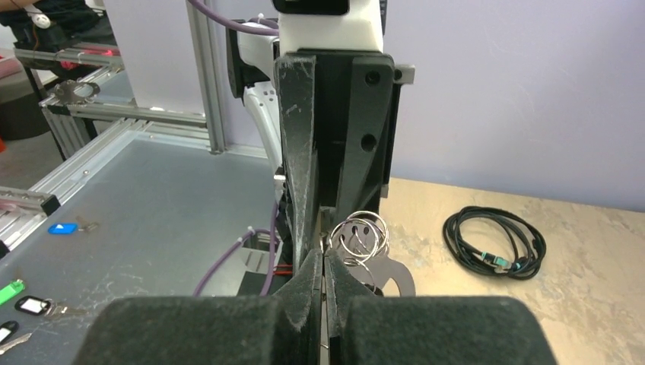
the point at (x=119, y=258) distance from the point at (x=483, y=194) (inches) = 28
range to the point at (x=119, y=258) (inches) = 21
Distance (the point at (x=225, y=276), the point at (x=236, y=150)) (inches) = 14
